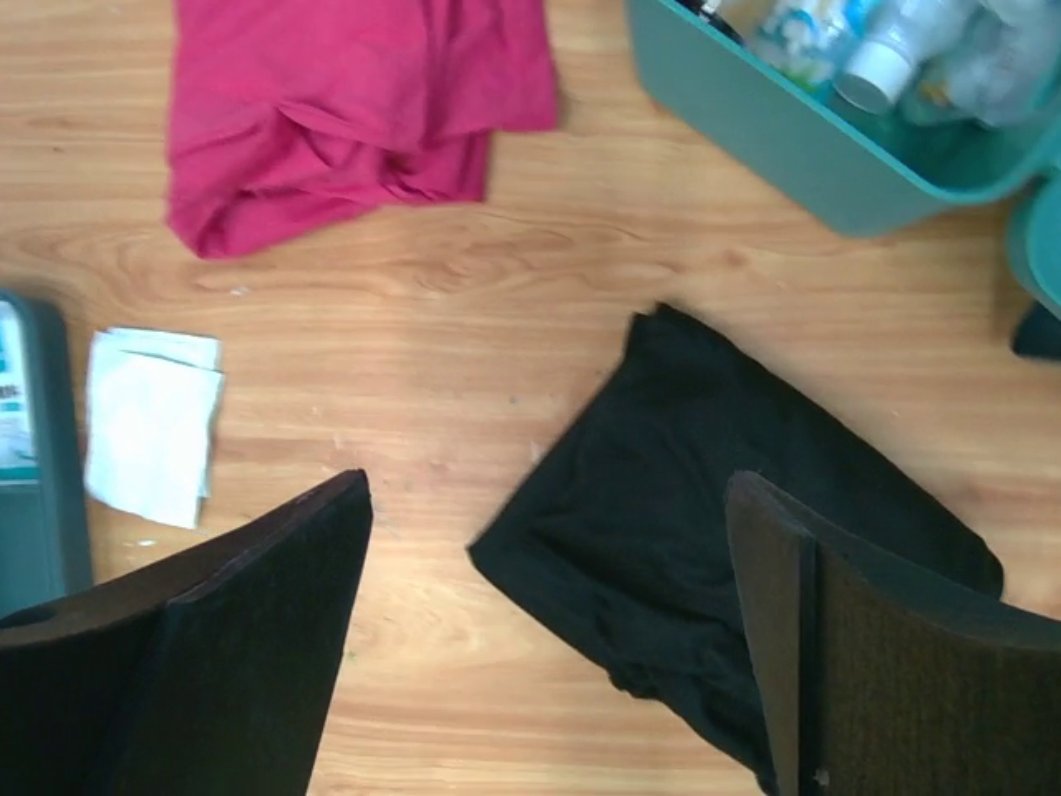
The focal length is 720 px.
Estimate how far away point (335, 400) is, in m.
0.38
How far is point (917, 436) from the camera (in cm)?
34.3
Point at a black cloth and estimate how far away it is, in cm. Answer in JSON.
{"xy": [604, 546], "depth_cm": 33.3}
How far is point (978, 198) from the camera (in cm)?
21.6
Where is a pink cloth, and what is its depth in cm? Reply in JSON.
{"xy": [345, 98], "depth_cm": 33.2}
